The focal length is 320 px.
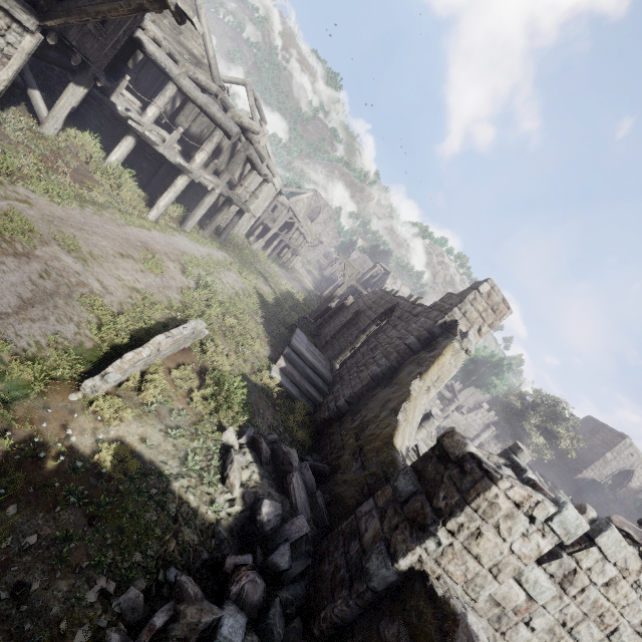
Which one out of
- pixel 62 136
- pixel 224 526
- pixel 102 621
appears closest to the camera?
pixel 102 621

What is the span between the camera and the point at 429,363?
8.42 m

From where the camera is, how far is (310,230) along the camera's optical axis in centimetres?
5525

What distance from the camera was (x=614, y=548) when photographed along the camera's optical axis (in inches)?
186

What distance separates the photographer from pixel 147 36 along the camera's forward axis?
1199 cm

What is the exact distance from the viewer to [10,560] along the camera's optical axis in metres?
3.24

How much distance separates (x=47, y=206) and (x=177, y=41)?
11562 millimetres

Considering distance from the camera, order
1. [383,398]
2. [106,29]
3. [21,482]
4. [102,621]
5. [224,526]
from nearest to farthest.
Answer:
[102,621] → [21,482] → [224,526] → [383,398] → [106,29]

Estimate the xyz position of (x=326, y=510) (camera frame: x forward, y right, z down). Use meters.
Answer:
(6.48, 0.11, 3.82)

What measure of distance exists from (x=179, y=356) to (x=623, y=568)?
8.90 metres

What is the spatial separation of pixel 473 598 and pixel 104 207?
12.7 meters

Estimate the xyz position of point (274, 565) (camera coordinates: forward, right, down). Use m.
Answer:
(5.01, -0.73, 3.81)

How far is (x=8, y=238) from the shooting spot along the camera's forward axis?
19.2 ft

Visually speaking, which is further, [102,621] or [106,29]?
[106,29]

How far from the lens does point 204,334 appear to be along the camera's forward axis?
8.80 metres

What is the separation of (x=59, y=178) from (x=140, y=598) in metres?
10.4

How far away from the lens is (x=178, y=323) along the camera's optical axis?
27.1 feet

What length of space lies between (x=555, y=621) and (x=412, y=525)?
3.07 metres

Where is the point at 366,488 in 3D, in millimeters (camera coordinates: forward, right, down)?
(6438, 915, 3350)

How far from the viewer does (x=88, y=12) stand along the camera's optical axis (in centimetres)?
773

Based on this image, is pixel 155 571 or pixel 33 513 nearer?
pixel 33 513

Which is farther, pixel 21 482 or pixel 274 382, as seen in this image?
pixel 274 382

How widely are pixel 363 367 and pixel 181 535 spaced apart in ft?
23.6
